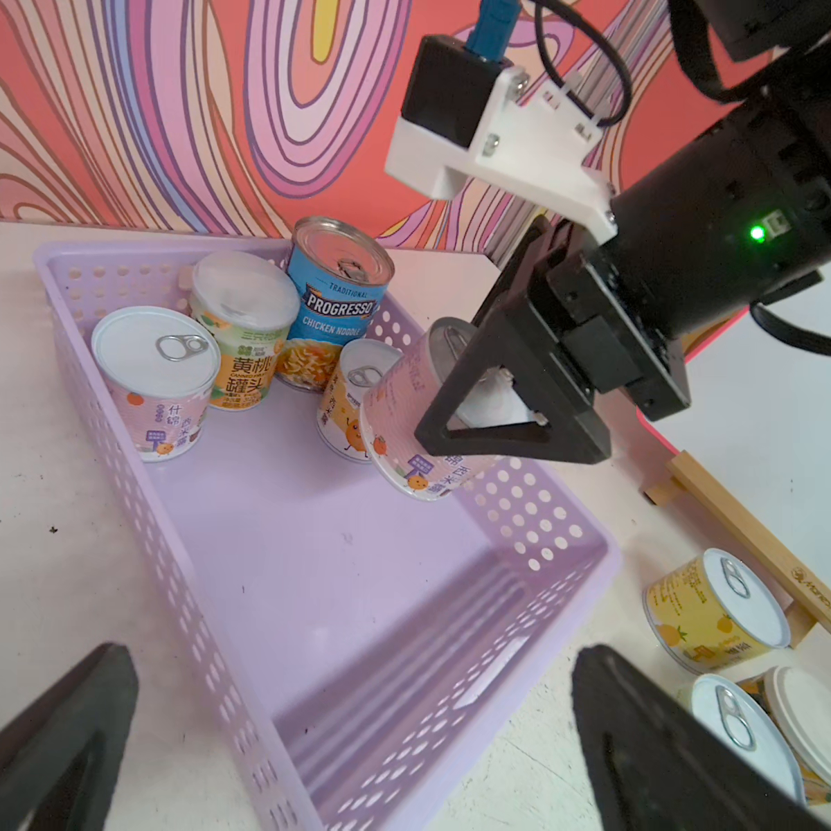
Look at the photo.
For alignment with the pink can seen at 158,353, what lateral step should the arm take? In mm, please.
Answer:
Left: 120 millimeters.
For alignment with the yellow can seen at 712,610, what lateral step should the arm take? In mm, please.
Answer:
Right: 273 millimeters.
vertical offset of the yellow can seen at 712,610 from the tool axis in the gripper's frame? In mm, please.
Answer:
Down: 200 millimeters.
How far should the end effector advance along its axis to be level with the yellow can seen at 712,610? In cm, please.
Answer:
18.7 centimeters.
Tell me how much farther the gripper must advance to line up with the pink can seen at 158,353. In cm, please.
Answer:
20.8 centimeters.
